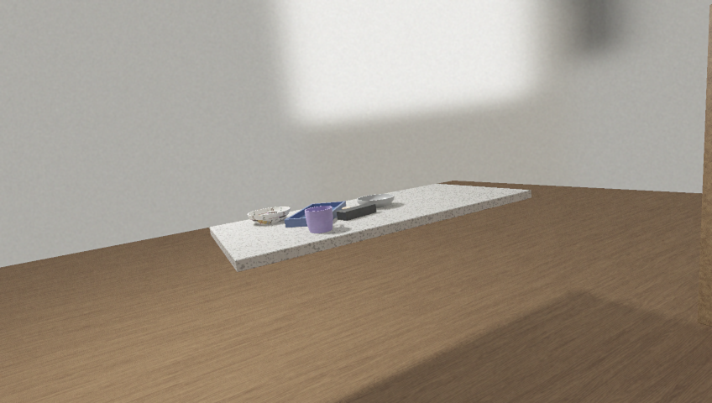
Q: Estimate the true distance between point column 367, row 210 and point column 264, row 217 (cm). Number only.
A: 33.7
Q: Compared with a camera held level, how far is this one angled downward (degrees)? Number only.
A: 9
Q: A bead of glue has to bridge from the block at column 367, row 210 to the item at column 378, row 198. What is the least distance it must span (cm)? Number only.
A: 1.1
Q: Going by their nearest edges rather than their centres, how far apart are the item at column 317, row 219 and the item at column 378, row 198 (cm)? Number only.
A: 19.4
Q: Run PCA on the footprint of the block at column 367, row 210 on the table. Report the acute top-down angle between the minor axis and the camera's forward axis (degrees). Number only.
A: 41
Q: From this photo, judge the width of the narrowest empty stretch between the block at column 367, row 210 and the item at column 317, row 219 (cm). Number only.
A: 4.9
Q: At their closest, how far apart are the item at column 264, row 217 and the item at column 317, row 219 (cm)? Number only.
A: 18.7
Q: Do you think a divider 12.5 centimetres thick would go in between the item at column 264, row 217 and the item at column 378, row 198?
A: Yes.
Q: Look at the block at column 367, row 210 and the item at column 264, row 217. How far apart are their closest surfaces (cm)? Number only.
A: 18.6
